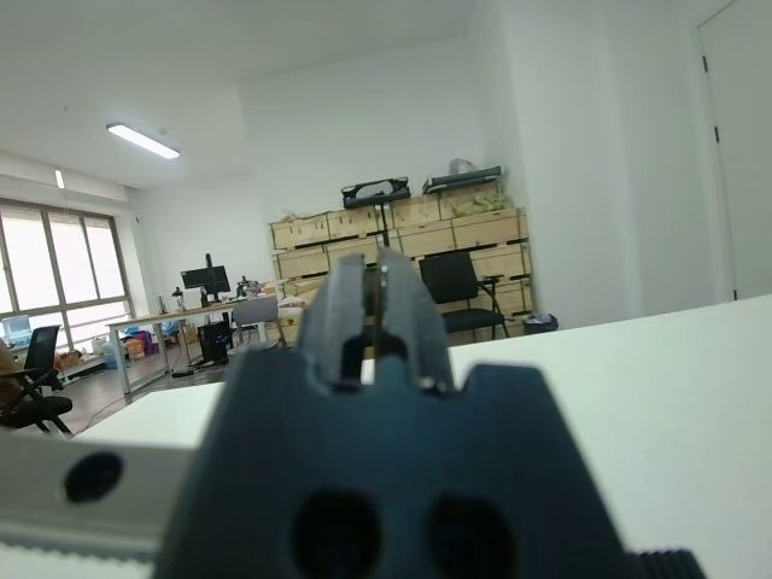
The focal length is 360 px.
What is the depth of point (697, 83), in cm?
262.8
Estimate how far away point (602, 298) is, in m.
2.915
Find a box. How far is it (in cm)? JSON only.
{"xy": [432, 238], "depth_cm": 347.9}
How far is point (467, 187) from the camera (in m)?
3.441
